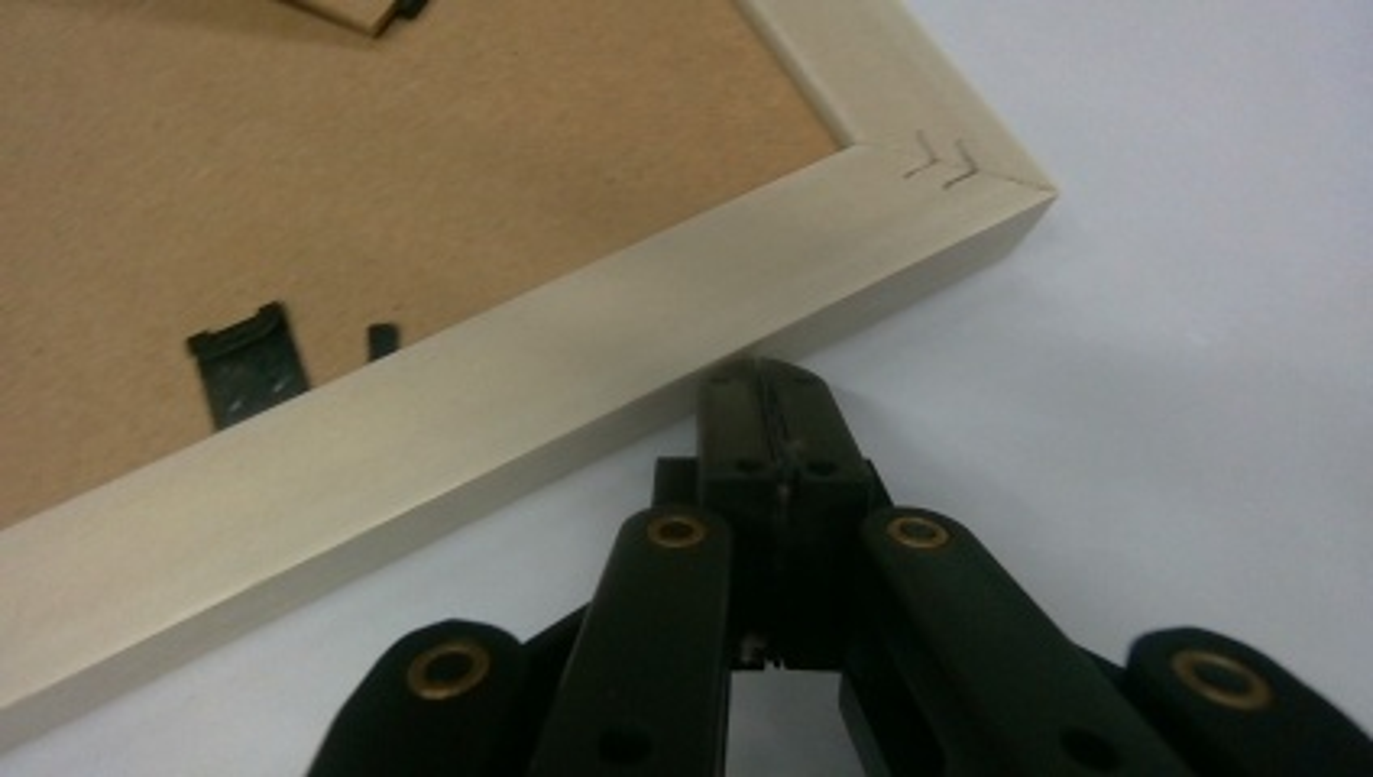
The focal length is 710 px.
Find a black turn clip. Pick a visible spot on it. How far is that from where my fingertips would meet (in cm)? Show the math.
Where the fingertips would meet: at (741, 428), depth: about 11.2 cm
Black turn clip: at (244, 370), depth: about 11.2 cm
Forward = object depth - fingertip depth = 11.2 - 11.2 = 0.0 cm
Right of the fingertips: about -7.9 cm
Down from the fingertips: about -0.9 cm
Distance = sqrt(forward^2 + right^2 + down^2) = sqrt(0.0^2 + (-7.9)^2 + (-0.9)^2) = 8.0 cm
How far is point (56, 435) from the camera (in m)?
0.107
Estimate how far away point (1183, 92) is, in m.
0.137
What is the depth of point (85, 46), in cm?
15.0
